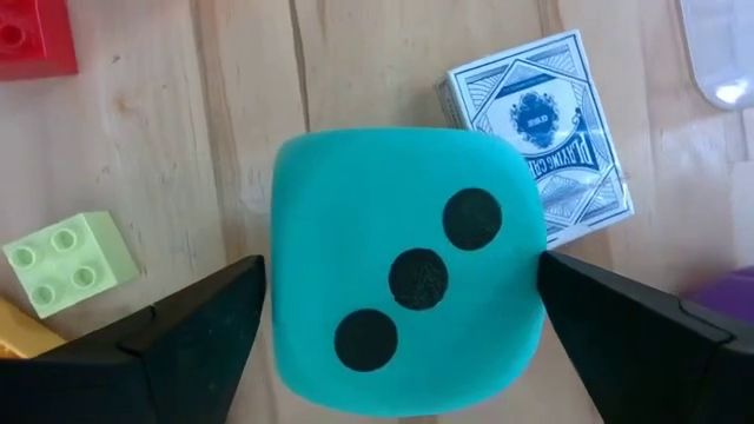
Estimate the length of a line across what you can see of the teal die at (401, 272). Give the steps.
Actual span ≈ 7.2 cm
Edges: (272, 272), (535, 272)
Span in pixels = 535 - 272 = 263 px
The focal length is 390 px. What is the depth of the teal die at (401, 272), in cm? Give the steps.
Depth = focal length * actual span / span in pixels = 390 * 7.2 / 263 = 10.7 cm
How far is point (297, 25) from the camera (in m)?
0.179
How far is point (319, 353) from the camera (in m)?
0.102
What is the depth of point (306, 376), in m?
0.103
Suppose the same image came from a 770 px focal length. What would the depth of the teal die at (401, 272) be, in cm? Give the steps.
Depth = focal length * actual span / span in pixels = 770 * 7.2 / 263 = 21.1 cm
